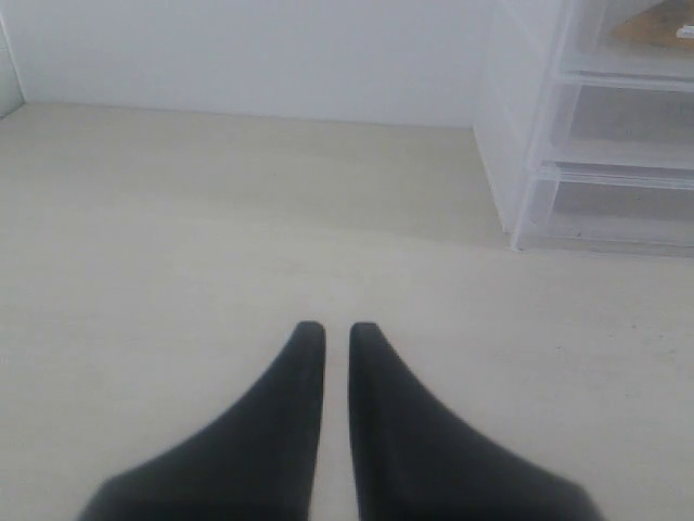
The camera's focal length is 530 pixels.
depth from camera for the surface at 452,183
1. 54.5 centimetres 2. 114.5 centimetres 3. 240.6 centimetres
1
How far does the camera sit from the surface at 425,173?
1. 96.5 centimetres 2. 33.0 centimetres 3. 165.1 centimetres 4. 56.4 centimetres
4
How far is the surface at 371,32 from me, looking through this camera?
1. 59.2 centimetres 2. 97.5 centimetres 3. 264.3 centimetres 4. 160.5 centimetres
1
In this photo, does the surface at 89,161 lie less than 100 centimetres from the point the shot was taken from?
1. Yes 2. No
1
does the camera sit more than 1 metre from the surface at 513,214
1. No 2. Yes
1
